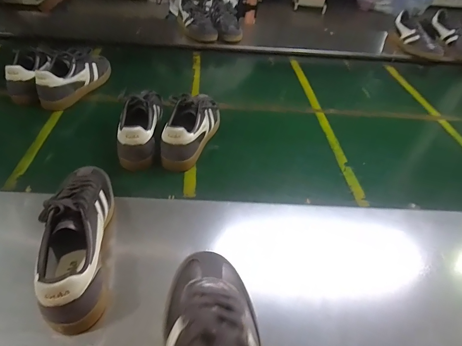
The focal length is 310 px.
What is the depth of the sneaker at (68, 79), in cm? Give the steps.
Opposite edges: (40, 104), (107, 59)
Physical size across the view: about 23.1 cm
Apparent size = sqrt((107 - 40)^2 + (104 - 59)^2) = 81 px
Depth = focal length * physical size / apparent size = 310 * 23.1 / 81 = 88.4 cm
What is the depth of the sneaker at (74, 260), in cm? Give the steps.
Opposite edges: (79, 168), (67, 335)
Physical size across the view: about 24.7 cm
Apparent size = sqrt((79 - 67)^2 + (335 - 168)^2) = 167 px
Depth = focal length * physical size / apparent size = 310 * 24.7 / 167 = 45.9 cm
